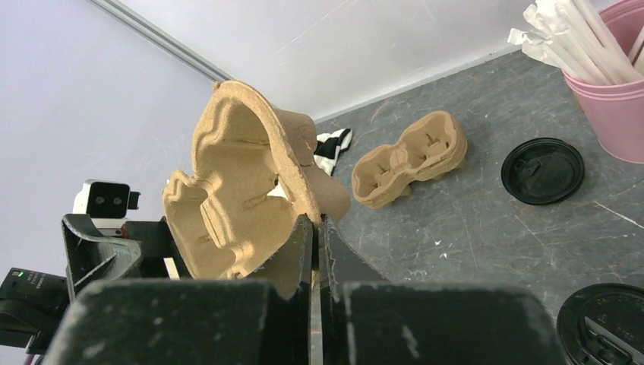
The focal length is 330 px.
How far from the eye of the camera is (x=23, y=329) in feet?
1.052

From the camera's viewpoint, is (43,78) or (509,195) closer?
(509,195)

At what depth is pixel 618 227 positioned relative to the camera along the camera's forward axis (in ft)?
1.213

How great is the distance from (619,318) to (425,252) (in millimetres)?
282

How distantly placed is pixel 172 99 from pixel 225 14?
265mm

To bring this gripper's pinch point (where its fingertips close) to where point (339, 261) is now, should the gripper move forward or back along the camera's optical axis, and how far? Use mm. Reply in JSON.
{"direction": "back", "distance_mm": 60}

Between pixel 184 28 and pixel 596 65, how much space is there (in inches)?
31.90

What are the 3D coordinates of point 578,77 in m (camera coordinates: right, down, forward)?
(0.252, -0.104, 0.318)

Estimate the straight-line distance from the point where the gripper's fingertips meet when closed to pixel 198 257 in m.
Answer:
0.171

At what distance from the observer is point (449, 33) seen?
0.613 m

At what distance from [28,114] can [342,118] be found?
69.7 cm

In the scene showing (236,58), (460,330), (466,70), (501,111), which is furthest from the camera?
(236,58)

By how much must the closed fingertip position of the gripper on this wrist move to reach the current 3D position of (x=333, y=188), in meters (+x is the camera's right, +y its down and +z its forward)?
(0.007, -0.015, 0.004)

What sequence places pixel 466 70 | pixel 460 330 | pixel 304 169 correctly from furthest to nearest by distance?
pixel 466 70 → pixel 304 169 → pixel 460 330

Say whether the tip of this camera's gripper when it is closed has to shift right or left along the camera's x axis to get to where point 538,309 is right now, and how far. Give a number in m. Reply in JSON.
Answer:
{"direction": "right", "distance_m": 0.023}

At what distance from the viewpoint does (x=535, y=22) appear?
1.036 ft

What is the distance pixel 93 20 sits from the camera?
749mm

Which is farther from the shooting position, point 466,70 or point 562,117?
point 466,70

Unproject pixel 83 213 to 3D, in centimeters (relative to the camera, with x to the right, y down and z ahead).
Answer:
(-25.7, 3.2, 35.3)

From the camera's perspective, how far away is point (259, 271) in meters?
0.084

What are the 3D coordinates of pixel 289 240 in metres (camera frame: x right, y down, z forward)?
(-0.010, 0.019, 0.109)

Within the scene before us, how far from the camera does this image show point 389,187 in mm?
563

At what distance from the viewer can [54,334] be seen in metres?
0.331

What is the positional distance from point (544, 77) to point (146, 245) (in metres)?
0.610

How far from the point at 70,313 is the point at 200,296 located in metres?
0.013

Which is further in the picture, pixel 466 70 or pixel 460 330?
pixel 466 70

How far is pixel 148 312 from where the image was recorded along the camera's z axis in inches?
1.26
